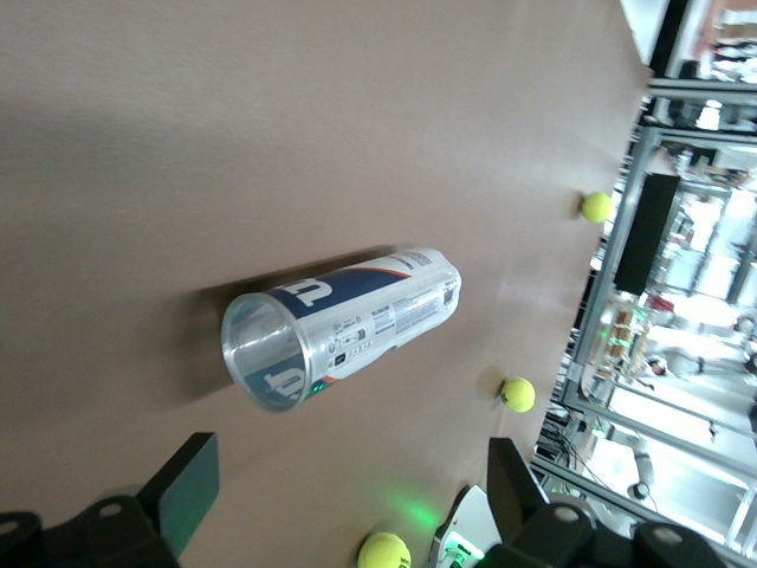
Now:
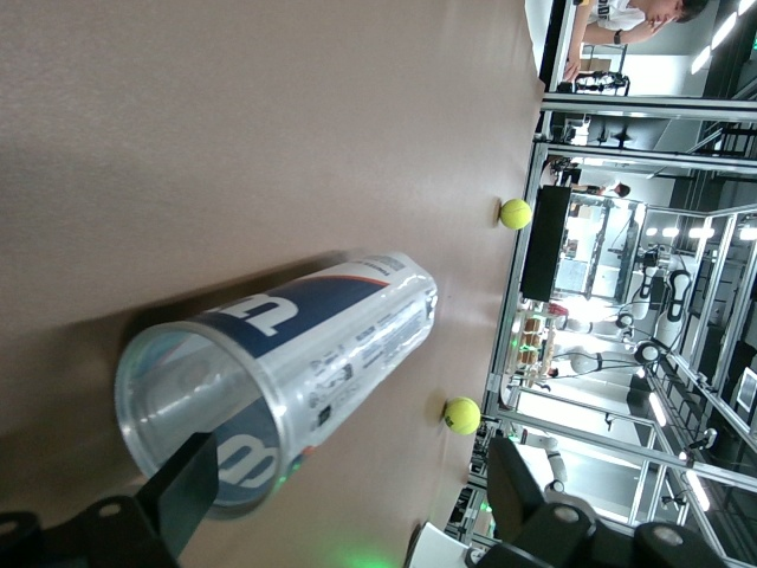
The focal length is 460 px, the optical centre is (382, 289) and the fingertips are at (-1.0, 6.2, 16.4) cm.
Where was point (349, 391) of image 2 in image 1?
[362, 347]
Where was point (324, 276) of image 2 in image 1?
[360, 267]
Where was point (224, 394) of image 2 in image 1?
[288, 339]
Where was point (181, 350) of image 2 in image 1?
[262, 310]
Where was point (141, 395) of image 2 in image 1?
[236, 333]
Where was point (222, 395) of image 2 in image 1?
[287, 340]
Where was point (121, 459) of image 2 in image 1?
[223, 370]
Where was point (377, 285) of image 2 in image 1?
[400, 277]
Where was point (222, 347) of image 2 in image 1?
[279, 311]
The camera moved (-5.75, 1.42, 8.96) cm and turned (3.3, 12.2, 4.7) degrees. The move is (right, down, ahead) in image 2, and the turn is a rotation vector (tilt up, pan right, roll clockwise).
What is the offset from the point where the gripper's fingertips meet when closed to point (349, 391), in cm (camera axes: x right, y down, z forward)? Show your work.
Match in image 1: (362, 347)
Lens distortion: small
With the camera's turn undone = (362, 347) rotated by (-3.3, -12.2, -4.7) degrees = (267, 382)
Disparity in x = 267 − 349 = -82 px
Pixels from centre = 267 − 382 = -115 px
Depth = (focal length × move right − pixels from centre × move ahead) ÷ disparity = (460 × (-5.75) − (-115) × 8.96) ÷ (-82) = (-2645 − (-1030.4)) ÷ (-82) = -1614.6 ÷ (-82) = 19.7 cm
Right of the camera = (x − centre x) × depth ÷ focal length = (349 − 382) × 19.7 ÷ 460 = -1.4 cm
Down from the camera = (y − centre y) × depth ÷ focal length = (391 − 289) × 19.7 ÷ 460 = 4.4 cm
Offset = (right, down, depth) − fingertips = (-1.4, 4.4, 19.7) − (-1.0, 6.2, 16.4) = (-0.4, -1.8, 3.3) cm
Is that point where the fingertips would close? no
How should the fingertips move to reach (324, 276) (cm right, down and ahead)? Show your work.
Match in image 1: (360, 267)
Lens distortion: small
With the camera's turn undone = (360, 267) rotated by (-3.3, -12.2, -4.7) degrees = (259, 299)
Disparity in x = 259 − 324 = -65 px
Pixels from centre = 259 − 382 = -123 px
Depth = (focal length × move right − pixels from centre × move ahead) ÷ disparity = (460 × (-5.75) − (-123) × 8.96) ÷ (-65) = (-2645 − (-1102.08)) ÷ (-65) = -1542.92 ÷ (-65) = 23.7 cm
Right of the camera = (x − centre x) × depth ÷ focal length = (324 − 382) × 23.7 ÷ 460 = -3.0 cm
Down from the camera = (y − centre y) × depth ÷ focal length = (276 − 289) × 23.7 ÷ 460 = -0.7 cm
Offset = (right, down, depth) − fingertips = (-3.0, -0.7, 23.7) − (-1.0, 6.2, 16.4) = (-2.0, -6.9, 7.3) cm
Is that point where the fingertips would close? no
